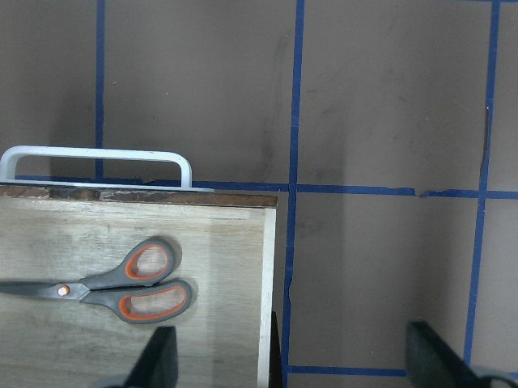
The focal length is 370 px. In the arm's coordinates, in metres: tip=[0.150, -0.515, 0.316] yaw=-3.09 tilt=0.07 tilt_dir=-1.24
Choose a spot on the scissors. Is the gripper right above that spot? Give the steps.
Scissors: pixel (122, 292)
Where the gripper would land: (275, 232)
Gap right in the picture ≈ -0.149 m
Gap up in the picture ≈ -0.038 m
Picture right, in the arm's axes = (cos(yaw), sin(yaw)) = (cos(-3.09), sin(-3.09)) = (-0.999, -0.052)
Picture up, in the arm's axes = (-sin(yaw), cos(yaw)) = (0.052, -0.999)
Move = gap right · picture right + gap up · picture up = -0.149 · (-0.999, -0.052) + (-0.038) · (0.052, -0.999) = (0.147, 0.046) m
Target = tip + move = (0.150, -0.515) + (0.147, 0.046) = (0.297, -0.469) m
Length of the move = √(0.147² + 0.046²) = 0.154 m
Lined up (within 0.02 m)? 0.154 ≥ 0.02, so no
